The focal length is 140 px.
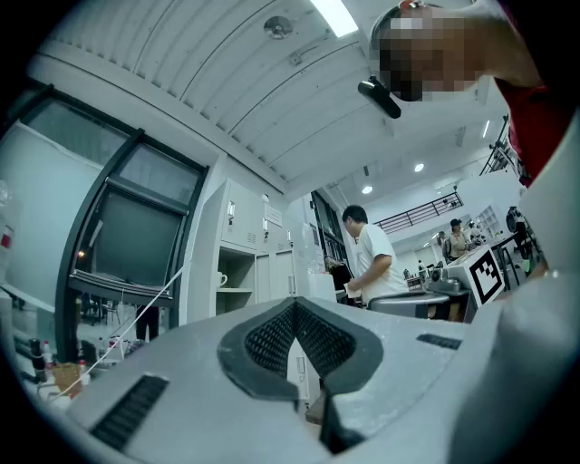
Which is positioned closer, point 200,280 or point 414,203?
point 200,280

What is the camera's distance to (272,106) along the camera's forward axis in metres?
1.25

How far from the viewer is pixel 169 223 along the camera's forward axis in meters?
1.06

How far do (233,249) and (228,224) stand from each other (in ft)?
0.50

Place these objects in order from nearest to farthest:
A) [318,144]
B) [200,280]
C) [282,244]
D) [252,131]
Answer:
[200,280]
[282,244]
[252,131]
[318,144]

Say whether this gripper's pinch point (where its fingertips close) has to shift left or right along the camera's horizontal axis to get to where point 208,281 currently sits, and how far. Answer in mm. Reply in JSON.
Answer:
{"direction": "left", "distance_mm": 403}

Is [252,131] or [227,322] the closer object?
[227,322]

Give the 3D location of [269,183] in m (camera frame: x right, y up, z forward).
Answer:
(-0.339, 0.763, 2.121)

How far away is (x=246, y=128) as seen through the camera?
145.8 cm

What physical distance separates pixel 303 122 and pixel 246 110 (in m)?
0.71

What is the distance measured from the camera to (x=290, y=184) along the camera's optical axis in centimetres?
235.5

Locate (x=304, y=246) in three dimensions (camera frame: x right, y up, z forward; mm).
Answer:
(148, -158, 1411)

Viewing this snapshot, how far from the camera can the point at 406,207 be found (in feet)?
15.67

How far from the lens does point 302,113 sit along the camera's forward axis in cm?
135.2

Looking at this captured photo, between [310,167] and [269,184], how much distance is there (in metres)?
0.73

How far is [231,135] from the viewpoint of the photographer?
59.35 inches

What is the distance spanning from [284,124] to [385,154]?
1471 mm

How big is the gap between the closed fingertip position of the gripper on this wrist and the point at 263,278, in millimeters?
738

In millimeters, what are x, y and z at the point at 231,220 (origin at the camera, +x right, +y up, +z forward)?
(-356, 62, 785)

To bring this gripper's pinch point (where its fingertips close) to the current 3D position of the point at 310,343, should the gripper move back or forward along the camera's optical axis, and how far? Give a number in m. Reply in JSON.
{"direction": "back", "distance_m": 0.031}

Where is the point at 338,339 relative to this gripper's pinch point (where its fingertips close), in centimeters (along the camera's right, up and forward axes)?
(1.8, -0.7, -4.8)

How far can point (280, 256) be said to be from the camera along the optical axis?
80.8 centimetres

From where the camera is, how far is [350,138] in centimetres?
163.3

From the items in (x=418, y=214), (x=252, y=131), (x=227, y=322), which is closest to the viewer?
(x=227, y=322)

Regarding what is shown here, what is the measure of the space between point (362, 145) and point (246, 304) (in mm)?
2374

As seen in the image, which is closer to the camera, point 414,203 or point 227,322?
point 227,322

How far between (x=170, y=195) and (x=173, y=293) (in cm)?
99.5
